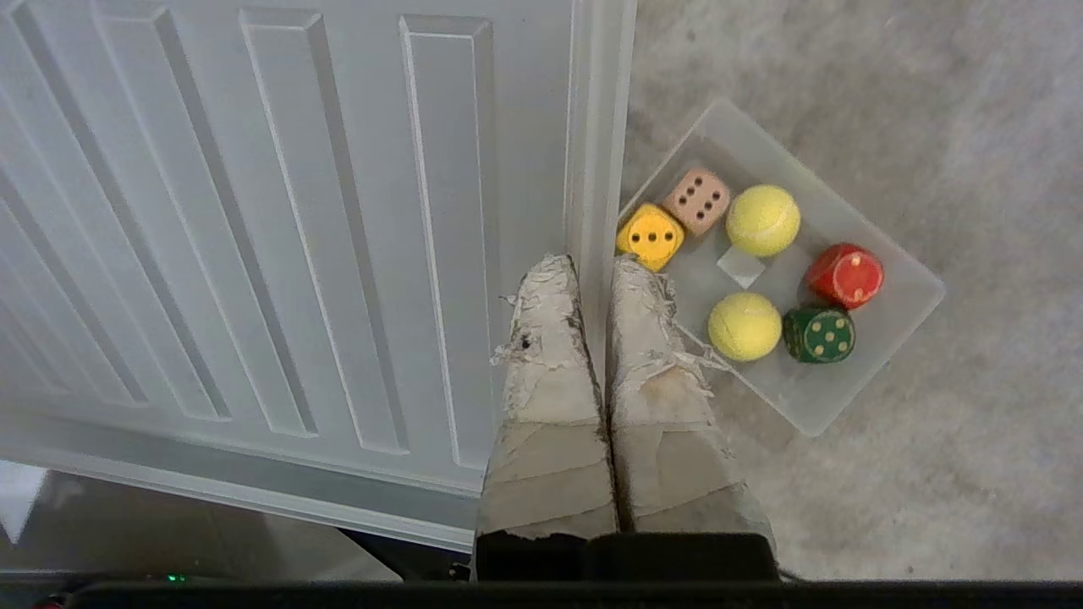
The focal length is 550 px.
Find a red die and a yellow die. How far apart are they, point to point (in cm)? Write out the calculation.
Red die: at (843, 277), depth ~ 48.4 cm
Yellow die: at (652, 233), depth ~ 48.9 cm
Difference across the image ~ 17.5 cm
Depth difference = 48.9 - 48.4 = 0.5 cm
Distance = sqrt(difference across the image**2 + depth difference**2) = sqrt(17.5**2 + 0.5**2) = 17.5 cm
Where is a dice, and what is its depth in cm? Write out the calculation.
Location: (697, 201)
Opposite edges: (679, 220), (719, 180)
Size in the image = sqrt((719 - 679)**2 + (220 - 180)**2) = 57 px
Real size ~ 4.9 cm
Distance from the camera = focal length * real size / size in the image = 550 * 4.9 / 57 = 47.3 cm
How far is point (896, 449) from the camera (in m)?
0.546
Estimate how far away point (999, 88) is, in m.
0.518
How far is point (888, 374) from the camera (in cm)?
54.1
